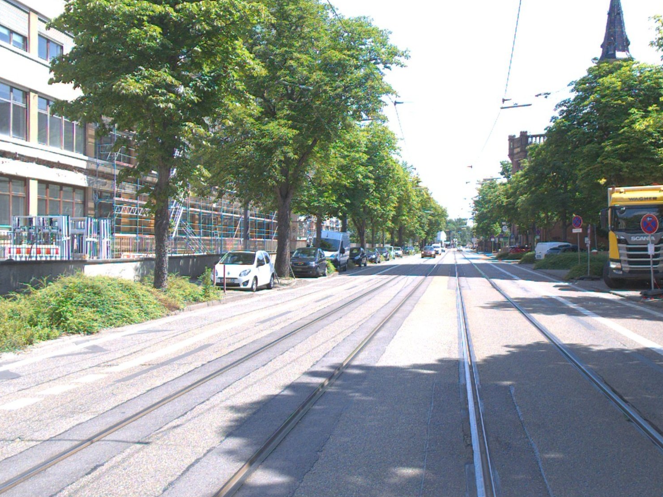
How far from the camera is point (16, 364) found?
1039 centimetres

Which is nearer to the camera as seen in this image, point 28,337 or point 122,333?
point 28,337

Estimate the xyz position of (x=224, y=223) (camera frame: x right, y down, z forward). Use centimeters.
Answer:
(-1047, -233, 7127)

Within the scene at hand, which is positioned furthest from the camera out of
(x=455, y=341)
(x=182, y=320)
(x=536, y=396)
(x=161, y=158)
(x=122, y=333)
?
(x=161, y=158)

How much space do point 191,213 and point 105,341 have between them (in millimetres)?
47337

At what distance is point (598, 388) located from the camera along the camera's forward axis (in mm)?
7721

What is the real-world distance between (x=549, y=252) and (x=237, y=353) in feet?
142

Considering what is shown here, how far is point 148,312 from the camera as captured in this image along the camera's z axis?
16616 mm

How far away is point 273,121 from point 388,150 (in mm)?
28799

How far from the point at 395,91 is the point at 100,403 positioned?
24.6m

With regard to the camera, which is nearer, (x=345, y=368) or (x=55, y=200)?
(x=345, y=368)

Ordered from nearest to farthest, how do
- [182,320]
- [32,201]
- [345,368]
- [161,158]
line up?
[345,368], [182,320], [161,158], [32,201]

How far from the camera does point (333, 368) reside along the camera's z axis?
923cm

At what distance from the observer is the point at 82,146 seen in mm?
42150

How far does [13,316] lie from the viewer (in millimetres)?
12922

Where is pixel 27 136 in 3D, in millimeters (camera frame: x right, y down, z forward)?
(-15145, -5317, 36245)

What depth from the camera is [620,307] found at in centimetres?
1860

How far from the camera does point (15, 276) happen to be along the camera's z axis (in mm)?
19844

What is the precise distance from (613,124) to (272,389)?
103ft

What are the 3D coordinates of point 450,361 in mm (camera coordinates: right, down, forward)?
(1601, 1448, 9720)

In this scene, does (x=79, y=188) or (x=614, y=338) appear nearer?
(x=614, y=338)

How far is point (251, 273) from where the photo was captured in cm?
2607

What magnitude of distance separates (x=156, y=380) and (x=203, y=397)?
4.22 ft
